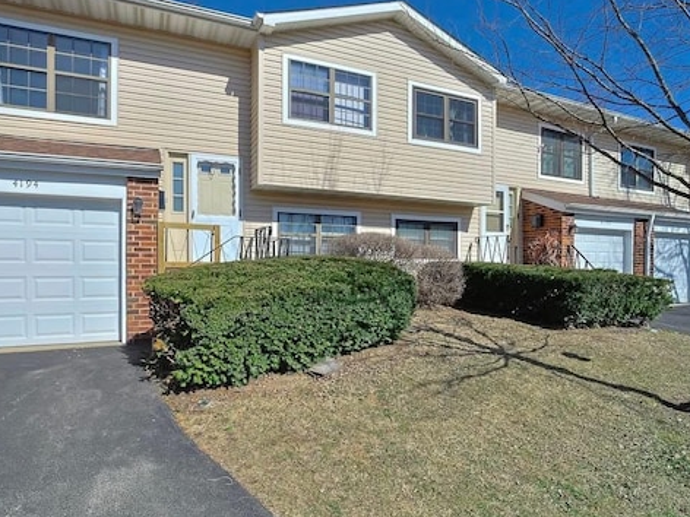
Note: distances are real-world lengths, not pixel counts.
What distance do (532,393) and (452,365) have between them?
0.93 metres

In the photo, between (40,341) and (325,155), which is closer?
(40,341)

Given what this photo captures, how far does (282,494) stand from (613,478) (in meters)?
2.60

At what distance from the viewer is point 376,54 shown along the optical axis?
393 inches

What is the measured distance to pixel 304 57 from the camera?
908 cm

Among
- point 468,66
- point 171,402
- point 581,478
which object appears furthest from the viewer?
point 468,66

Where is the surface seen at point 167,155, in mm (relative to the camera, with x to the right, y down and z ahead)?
(-3553, -2053, 8360)

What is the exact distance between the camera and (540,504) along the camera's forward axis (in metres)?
3.15

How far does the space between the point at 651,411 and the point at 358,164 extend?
6609mm

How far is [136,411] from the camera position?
13.5 feet

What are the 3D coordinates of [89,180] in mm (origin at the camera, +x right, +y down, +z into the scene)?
(-4003, -1229, 6431)

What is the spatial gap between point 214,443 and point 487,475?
7.29ft

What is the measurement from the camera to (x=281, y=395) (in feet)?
14.7

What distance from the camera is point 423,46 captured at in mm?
10706

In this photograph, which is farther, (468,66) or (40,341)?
(468,66)

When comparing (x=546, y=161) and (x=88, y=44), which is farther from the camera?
(x=546, y=161)

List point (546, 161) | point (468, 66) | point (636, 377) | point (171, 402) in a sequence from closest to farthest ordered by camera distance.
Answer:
point (171, 402)
point (636, 377)
point (468, 66)
point (546, 161)

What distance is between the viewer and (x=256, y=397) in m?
4.39

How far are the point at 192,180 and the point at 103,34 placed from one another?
306cm

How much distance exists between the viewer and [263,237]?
362 inches

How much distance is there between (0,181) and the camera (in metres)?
5.86

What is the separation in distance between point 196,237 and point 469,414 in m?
5.89

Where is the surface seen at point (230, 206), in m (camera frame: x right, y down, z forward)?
(-2.42, -1.08, 8.90)
